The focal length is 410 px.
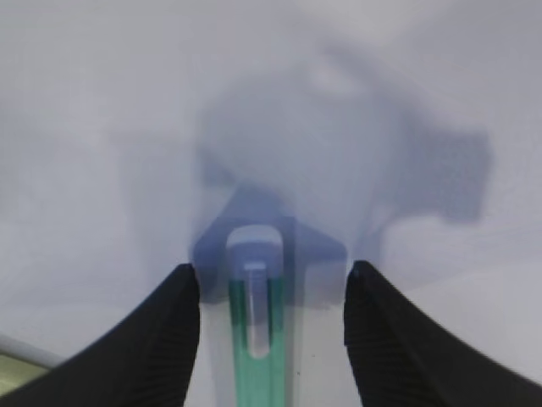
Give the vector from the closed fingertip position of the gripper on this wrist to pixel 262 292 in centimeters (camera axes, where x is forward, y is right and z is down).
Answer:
(-1.0, -0.2, 0.3)

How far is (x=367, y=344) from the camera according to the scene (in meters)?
0.10

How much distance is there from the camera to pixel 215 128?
10.7 cm

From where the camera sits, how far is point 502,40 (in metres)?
0.10

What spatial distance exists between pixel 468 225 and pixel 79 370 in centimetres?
10.1

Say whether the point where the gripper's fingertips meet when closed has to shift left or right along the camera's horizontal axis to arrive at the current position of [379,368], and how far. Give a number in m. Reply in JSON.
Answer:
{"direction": "right", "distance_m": 0.024}

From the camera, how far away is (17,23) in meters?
0.10

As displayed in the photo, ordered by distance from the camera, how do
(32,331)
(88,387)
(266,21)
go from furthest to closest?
(32,331), (266,21), (88,387)

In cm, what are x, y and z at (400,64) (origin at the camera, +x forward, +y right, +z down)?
(10.1, 3.1, -3.0)

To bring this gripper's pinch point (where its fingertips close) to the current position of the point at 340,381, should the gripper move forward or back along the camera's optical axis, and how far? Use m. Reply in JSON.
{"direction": "forward", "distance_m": 0.019}

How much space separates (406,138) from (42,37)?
0.304 ft

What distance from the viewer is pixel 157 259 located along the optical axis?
122 millimetres

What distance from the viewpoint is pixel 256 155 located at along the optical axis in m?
0.11

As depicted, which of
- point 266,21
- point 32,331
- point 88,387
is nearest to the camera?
point 88,387

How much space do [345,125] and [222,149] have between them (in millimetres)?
32

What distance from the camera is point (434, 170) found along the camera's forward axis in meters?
0.11

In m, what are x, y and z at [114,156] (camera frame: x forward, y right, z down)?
(0.110, -0.042, -0.008)

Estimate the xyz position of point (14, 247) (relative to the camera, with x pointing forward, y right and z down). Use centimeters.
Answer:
(12.0, -7.4, 1.7)

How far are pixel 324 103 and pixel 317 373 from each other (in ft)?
0.29

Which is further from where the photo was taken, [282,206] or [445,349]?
[282,206]

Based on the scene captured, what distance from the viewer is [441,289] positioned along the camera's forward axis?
12.6 cm

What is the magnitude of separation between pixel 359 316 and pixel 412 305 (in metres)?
0.01

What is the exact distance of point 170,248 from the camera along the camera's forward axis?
12.0 centimetres

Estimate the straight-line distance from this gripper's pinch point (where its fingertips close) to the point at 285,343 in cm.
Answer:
2.8

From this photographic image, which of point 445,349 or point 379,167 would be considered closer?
point 445,349

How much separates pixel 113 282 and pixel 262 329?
47 mm

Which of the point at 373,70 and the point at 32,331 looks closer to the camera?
the point at 373,70
